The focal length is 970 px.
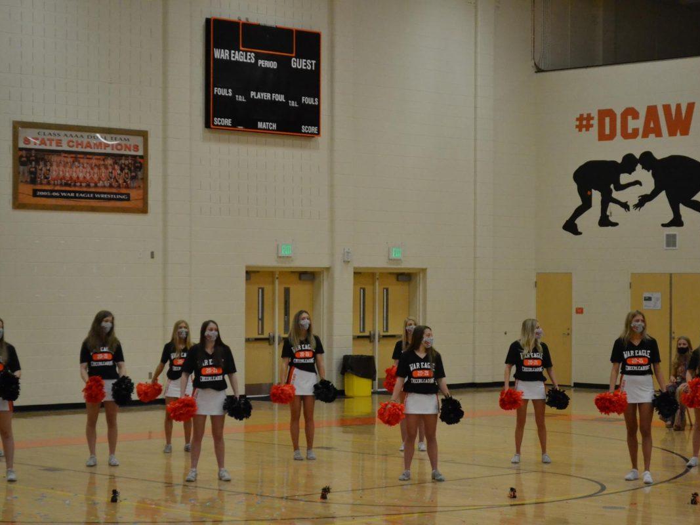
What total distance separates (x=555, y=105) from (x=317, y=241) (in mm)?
6564

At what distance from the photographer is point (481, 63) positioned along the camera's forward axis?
71.5 ft

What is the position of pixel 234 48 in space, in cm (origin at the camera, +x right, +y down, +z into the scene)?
(-222, -411, 1872)

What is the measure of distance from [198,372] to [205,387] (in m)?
0.18

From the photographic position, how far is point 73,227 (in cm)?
1720

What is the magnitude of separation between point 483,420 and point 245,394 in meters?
5.30

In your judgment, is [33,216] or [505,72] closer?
[33,216]

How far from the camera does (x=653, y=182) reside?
67.3 feet

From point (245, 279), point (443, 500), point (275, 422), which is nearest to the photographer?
point (443, 500)

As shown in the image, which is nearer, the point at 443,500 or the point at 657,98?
the point at 443,500

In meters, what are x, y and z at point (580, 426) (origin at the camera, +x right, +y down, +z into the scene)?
(3.68, 2.62, 15.45)

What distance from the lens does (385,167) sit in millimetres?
20617

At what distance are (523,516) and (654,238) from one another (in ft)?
42.7

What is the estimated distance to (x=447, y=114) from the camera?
21.4m

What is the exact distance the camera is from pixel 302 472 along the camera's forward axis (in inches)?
438

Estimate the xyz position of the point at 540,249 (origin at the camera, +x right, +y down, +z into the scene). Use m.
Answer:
(4.37, -0.31, 22.26)

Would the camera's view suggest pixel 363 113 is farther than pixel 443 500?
Yes

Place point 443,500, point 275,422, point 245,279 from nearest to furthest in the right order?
point 443,500, point 275,422, point 245,279

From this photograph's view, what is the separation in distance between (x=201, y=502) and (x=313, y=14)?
1276 centimetres

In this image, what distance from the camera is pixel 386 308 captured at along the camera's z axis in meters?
21.3

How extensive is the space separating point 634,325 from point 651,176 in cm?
1064

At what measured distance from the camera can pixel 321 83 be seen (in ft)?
64.7

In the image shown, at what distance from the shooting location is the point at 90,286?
17.4 metres
